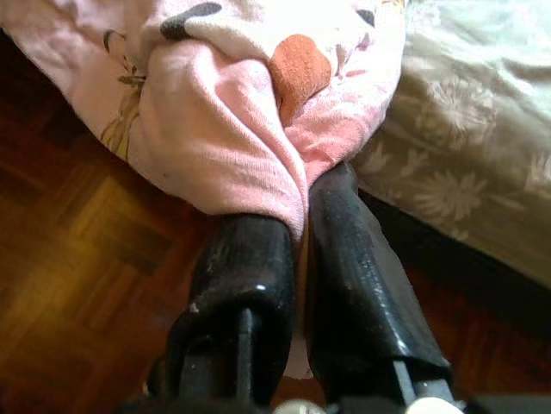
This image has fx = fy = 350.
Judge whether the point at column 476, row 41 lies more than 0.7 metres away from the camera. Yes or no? no
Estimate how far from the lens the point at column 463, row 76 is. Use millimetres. roughly 384 millimetres
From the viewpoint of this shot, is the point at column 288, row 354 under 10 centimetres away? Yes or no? yes
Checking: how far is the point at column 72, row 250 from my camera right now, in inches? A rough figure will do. roughly 26 inches
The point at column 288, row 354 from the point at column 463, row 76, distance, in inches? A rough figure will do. roughly 16 inches
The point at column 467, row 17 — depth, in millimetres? roughly 403 millimetres
